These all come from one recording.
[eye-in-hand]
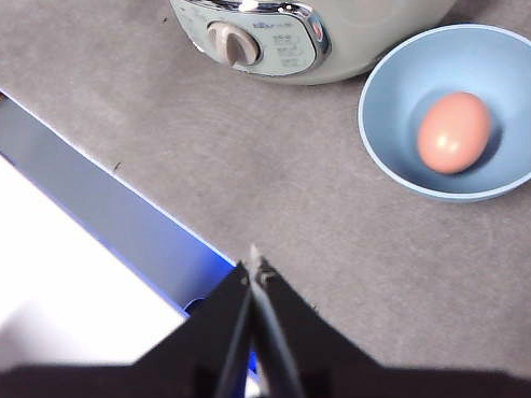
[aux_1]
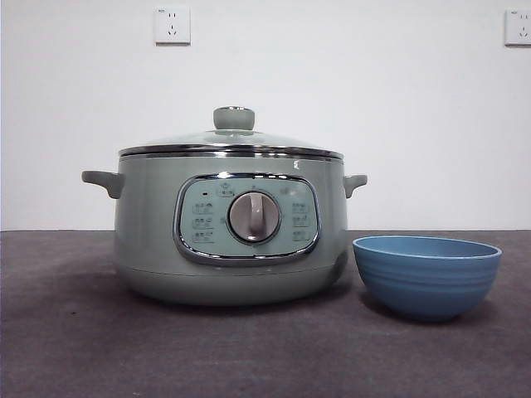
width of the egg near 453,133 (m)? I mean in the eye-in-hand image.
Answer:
0.043 m
